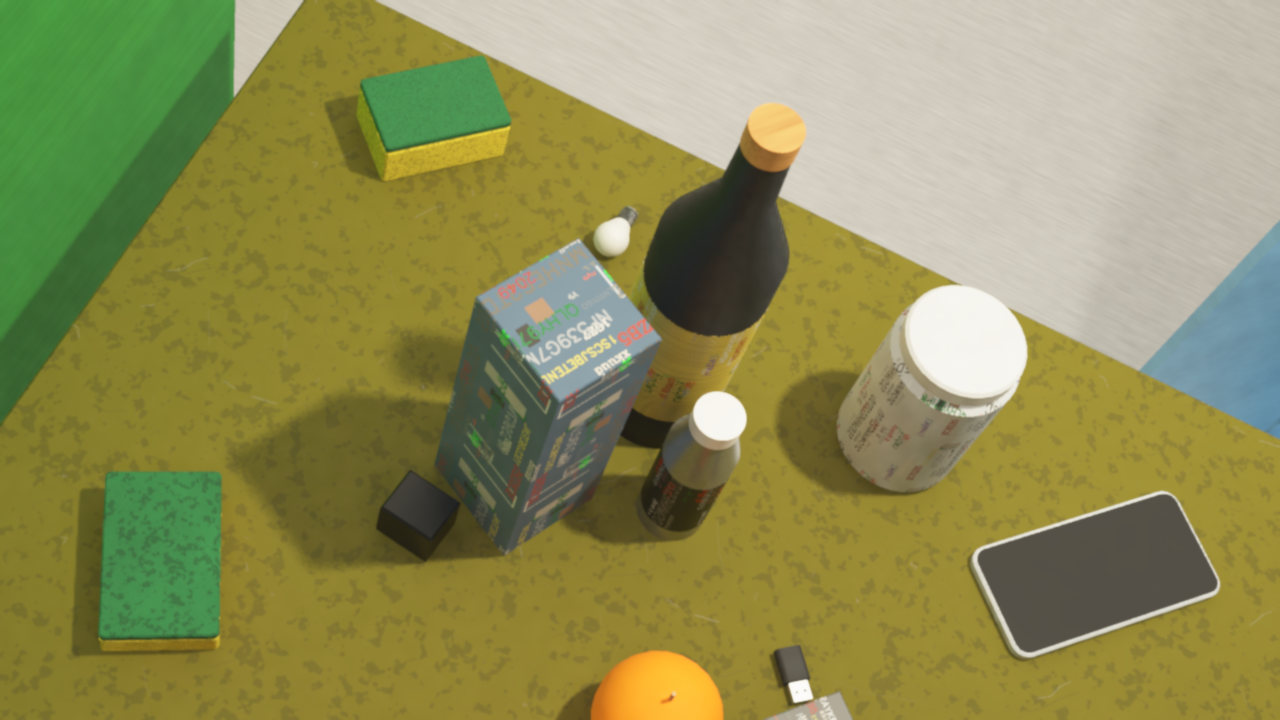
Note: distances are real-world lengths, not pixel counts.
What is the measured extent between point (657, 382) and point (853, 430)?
14.6cm

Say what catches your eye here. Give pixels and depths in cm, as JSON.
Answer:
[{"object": "block", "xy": [417, 515], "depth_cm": 109.6}, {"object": "phone", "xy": [1093, 574], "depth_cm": 119.7}]

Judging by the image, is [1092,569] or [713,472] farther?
[1092,569]

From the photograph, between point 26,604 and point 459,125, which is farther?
point 459,125

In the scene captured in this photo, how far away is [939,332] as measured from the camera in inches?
43.47

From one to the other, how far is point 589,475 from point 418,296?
0.181 meters

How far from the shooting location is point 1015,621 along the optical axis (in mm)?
1170

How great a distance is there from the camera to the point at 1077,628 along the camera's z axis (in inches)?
46.32

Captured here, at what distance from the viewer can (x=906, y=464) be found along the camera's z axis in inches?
45.89

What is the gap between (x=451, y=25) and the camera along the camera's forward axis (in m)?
2.352

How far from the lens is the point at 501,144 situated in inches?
49.24

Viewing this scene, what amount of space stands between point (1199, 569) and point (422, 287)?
0.532 meters

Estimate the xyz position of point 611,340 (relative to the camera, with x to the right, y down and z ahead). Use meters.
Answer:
(-0.015, -0.010, 0.973)

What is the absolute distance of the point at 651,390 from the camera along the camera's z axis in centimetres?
112.3

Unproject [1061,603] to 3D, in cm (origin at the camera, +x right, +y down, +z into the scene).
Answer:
(26.5, 15.3, 118.3)

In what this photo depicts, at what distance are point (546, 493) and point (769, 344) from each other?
0.229 meters

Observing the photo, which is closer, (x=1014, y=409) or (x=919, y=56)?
(x=1014, y=409)

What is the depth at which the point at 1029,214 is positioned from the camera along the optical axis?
2.394 meters
